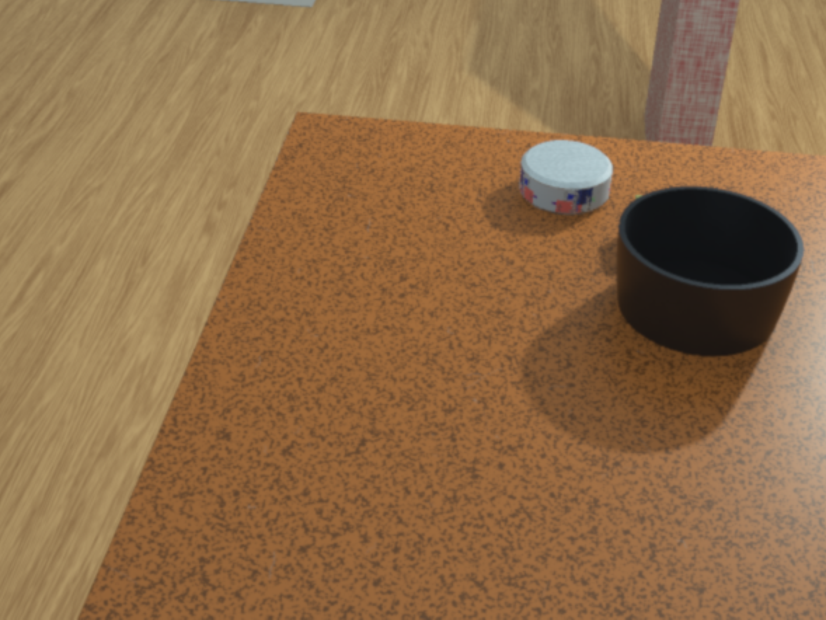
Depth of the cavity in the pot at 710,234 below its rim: 6.8 cm
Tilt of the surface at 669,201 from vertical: 3°
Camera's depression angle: 38°
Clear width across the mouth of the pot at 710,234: 13.8 cm
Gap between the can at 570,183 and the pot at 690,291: 8.5 cm
